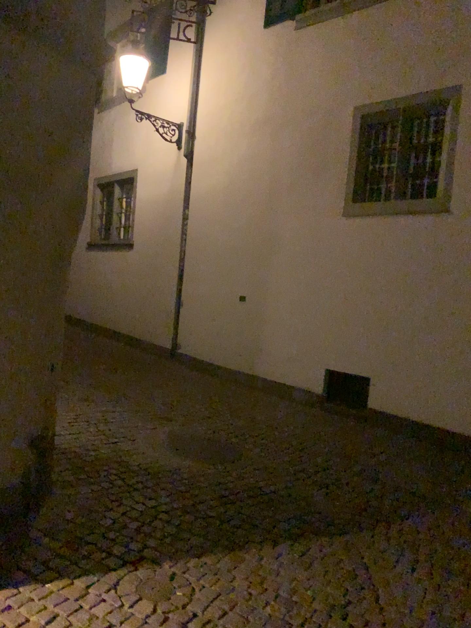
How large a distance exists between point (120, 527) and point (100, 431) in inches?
64.2

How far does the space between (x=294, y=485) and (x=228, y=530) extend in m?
0.98

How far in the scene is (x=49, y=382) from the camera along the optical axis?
3248 mm

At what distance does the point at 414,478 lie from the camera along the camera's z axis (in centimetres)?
444

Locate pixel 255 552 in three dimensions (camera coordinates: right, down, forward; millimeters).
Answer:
(120, 1432, 3051)

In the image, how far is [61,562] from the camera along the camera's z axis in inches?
107

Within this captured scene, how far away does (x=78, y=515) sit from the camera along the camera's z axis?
3.20m

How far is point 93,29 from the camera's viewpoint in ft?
10.9

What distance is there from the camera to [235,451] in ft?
15.6

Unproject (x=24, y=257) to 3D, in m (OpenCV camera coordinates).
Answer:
(-1.23, -0.29, 3.04)

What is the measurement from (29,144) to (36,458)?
1.88m

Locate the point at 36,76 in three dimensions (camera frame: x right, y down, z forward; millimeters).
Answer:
(-1123, -1312, 2961)

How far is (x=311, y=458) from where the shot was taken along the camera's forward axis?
4766mm

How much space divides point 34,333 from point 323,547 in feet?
7.20

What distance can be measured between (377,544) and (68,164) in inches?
121

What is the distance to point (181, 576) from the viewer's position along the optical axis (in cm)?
271

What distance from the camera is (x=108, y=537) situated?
2998 millimetres
